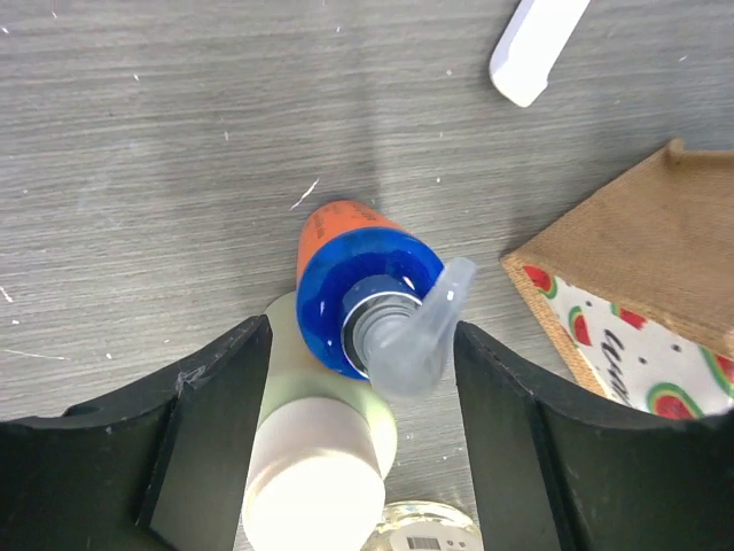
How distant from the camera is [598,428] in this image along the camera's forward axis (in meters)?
0.059

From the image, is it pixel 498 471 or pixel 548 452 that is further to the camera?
pixel 498 471

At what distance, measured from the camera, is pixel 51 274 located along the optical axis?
266 millimetres

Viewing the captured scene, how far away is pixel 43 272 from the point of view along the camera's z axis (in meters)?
0.265

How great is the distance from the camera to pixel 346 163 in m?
0.273

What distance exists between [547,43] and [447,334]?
0.710 feet

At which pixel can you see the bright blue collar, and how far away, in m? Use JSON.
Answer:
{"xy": [338, 246], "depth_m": 0.151}

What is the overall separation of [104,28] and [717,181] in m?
0.352

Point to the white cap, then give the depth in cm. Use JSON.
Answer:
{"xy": [315, 471], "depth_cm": 14.0}

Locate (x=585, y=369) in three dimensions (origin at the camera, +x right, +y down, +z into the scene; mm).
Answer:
(156, 65, 319)

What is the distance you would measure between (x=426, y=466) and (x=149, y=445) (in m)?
0.298

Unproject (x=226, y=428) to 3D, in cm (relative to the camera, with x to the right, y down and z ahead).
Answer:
(-3.3, 3.5, 10.5)

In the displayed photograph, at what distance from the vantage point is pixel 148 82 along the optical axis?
0.248 metres

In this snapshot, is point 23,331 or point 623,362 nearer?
point 623,362

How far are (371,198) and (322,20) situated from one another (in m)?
0.104

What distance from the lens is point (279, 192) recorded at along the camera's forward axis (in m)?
0.272

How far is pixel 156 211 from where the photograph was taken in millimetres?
265

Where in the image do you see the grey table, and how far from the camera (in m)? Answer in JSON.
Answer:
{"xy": [173, 138], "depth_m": 0.257}

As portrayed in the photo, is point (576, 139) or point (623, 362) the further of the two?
point (576, 139)

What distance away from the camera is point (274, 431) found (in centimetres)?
15.3
